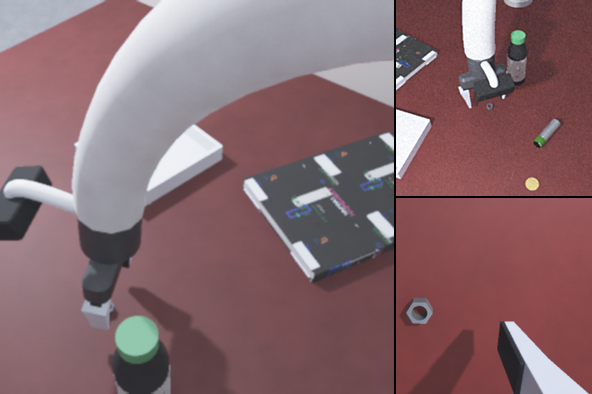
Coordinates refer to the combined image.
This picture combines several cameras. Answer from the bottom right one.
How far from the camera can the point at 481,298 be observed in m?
0.14

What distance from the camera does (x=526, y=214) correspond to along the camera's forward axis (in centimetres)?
12.9

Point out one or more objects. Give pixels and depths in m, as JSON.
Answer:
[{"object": "nut", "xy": [416, 316], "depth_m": 0.134}]

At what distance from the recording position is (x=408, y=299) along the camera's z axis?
13.3 centimetres

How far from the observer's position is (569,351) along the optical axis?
169 mm

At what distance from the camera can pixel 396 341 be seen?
5.56 inches

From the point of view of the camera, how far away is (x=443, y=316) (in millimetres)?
142

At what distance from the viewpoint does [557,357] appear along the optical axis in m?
0.17

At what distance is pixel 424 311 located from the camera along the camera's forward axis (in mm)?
138
